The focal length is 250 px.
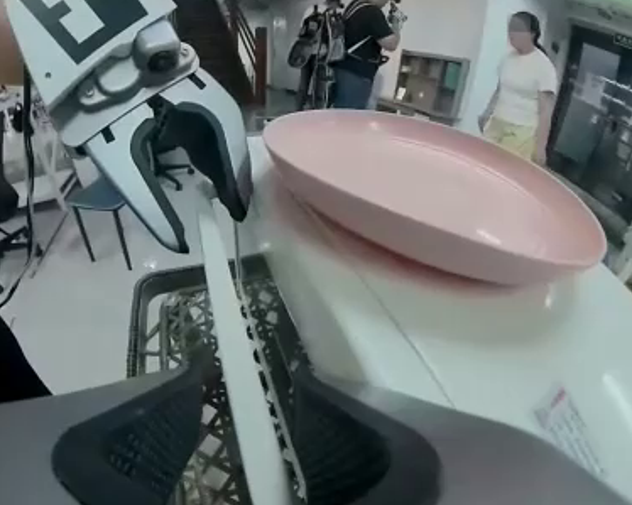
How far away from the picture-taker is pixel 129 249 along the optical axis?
133.6cm

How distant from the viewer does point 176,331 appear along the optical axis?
1.213 feet

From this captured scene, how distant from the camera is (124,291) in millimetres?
1104

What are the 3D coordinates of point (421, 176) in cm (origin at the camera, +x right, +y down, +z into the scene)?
(8.6, -5.9, 20.0)

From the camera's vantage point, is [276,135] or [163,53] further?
[276,135]

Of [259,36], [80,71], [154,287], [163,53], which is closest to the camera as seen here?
[80,71]

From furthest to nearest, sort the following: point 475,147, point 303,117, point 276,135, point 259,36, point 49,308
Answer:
point 259,36
point 49,308
point 475,147
point 303,117
point 276,135

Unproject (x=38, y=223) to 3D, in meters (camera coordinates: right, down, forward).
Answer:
(-2.289, -0.240, 1.333)

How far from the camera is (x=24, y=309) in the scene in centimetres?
84.0

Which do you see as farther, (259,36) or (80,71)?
(259,36)

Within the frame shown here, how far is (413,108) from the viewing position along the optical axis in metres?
2.67

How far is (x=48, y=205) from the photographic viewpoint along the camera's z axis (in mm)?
1528

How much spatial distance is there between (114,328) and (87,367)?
22.5 centimetres

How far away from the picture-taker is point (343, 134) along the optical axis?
0.24 m

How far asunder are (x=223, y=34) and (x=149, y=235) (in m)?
5.62

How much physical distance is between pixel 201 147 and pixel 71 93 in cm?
9.9

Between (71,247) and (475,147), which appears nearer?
(475,147)

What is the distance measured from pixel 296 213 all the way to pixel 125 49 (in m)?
0.14

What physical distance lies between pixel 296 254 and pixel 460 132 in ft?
0.82

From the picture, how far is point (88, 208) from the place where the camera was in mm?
991

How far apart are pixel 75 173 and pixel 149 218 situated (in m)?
2.95

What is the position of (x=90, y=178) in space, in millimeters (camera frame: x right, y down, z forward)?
(-2188, -755, 1830)

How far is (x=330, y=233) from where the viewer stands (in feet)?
0.44
